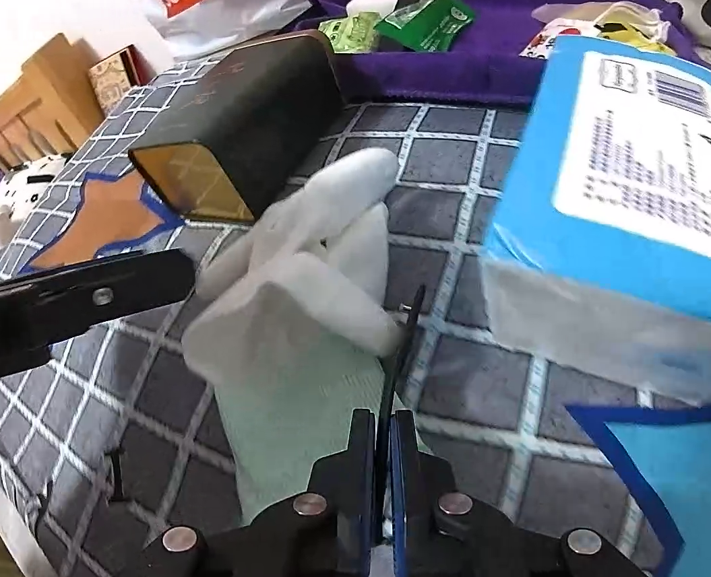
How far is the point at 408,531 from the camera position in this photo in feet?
0.23

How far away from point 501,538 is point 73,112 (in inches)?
41.00

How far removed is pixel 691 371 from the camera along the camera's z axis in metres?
0.10

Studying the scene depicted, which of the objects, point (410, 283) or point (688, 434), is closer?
point (688, 434)

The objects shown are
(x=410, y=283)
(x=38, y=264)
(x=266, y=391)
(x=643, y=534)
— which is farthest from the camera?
(x=38, y=264)

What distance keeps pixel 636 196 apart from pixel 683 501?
0.10m

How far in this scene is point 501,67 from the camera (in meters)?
0.20

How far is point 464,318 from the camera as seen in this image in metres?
0.16

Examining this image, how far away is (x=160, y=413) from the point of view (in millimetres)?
170

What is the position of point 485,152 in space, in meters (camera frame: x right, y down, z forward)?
(0.068, -0.074, 0.206)

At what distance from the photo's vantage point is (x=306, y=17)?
1.120ft

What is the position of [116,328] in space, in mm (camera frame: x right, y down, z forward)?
(-136, 21, 208)

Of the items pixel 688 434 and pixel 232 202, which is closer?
pixel 688 434

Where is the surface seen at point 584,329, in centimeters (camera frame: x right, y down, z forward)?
(6.8, 1.1, 10.9)

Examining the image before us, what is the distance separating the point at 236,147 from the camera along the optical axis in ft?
0.63

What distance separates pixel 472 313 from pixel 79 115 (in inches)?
38.71

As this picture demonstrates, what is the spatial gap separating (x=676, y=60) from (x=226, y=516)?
284 mm

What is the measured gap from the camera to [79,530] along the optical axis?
0.14m

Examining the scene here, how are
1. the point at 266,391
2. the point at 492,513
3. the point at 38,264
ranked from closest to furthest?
the point at 492,513 < the point at 266,391 < the point at 38,264

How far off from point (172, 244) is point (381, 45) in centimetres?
19.9

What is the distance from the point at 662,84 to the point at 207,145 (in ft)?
0.67

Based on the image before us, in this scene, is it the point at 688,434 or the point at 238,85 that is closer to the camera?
the point at 688,434

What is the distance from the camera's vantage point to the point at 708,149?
0.10 m
